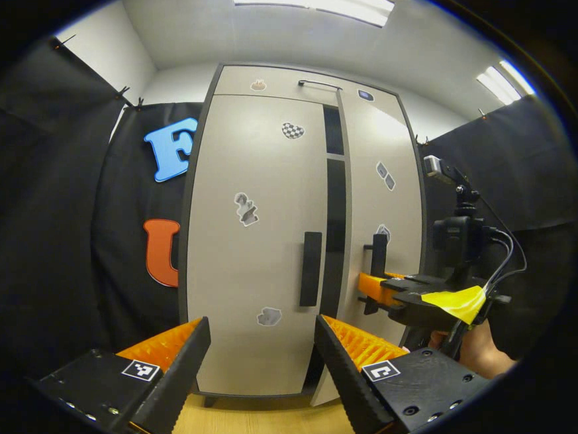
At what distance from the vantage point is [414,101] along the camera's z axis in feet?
5.376

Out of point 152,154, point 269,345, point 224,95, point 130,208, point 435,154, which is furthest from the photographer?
point 435,154

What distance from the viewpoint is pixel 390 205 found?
0.376 metres

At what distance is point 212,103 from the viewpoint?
373 millimetres

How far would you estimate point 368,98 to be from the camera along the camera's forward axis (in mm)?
463

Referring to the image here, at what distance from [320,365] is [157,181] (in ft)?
3.053

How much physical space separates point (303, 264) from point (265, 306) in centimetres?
11.4

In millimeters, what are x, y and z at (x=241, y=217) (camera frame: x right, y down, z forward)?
(-80, 0, 357)

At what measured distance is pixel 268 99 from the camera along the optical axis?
0.401 m

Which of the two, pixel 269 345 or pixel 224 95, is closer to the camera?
pixel 269 345

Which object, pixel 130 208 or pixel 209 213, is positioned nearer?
pixel 209 213

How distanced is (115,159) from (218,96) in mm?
671

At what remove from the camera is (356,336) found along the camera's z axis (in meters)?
0.108

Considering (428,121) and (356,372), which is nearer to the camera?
(356,372)

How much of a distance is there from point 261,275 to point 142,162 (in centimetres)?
81.6

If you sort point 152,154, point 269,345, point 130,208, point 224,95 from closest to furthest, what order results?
point 269,345
point 224,95
point 130,208
point 152,154

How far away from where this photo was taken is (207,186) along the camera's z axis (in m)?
0.349

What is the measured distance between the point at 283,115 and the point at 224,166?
0.180 meters

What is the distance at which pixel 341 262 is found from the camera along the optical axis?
383 millimetres

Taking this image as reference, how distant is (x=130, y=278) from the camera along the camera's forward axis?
64.4 centimetres

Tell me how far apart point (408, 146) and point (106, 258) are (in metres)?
1.110

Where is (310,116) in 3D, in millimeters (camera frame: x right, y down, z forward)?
(51, -249, 414)

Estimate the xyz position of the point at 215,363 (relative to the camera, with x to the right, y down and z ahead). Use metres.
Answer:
(-0.141, 0.335, 0.311)
